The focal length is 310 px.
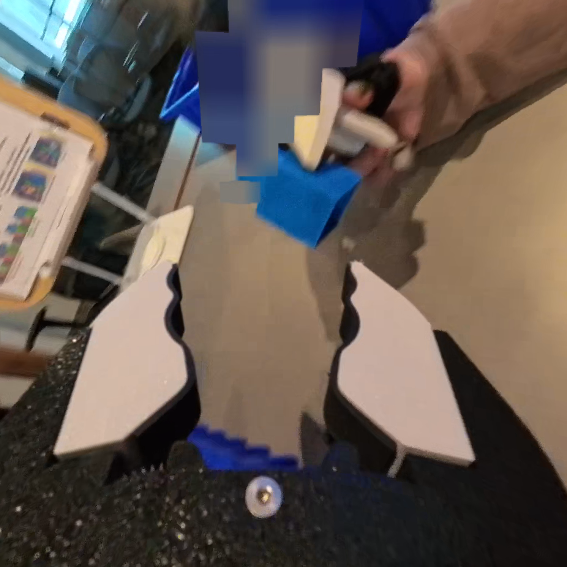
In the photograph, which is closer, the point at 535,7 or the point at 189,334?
the point at 535,7

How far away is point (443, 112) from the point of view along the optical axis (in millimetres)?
248

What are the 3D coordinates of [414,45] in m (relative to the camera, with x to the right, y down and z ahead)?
(0.094, -0.174, 0.233)

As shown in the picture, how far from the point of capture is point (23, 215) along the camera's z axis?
0.434 metres

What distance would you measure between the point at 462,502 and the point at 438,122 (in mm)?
270

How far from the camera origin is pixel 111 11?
10.201 feet

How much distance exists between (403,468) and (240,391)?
0.286 m

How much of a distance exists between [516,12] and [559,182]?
0.378 feet

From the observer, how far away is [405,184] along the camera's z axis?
11.35 inches

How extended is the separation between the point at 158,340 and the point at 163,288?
1.04 inches

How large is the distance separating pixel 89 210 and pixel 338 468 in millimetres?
4541

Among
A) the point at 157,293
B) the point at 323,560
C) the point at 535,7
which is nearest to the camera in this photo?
the point at 323,560

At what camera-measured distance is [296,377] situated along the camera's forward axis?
289 mm

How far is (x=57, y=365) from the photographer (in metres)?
0.072

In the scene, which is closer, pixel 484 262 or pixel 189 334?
pixel 484 262

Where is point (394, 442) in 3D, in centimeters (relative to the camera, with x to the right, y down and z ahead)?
(2.2, 3.2, 6.4)

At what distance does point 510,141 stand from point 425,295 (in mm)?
128

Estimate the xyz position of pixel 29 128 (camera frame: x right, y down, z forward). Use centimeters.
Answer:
(-40.2, -24.4, 45.1)

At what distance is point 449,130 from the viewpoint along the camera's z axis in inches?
10.26

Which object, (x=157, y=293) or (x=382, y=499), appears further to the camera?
(x=157, y=293)

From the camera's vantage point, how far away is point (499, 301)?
0.210 m

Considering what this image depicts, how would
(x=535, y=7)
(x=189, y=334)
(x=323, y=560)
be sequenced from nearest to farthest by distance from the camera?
(x=323, y=560) < (x=535, y=7) < (x=189, y=334)

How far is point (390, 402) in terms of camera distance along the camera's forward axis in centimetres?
7.1
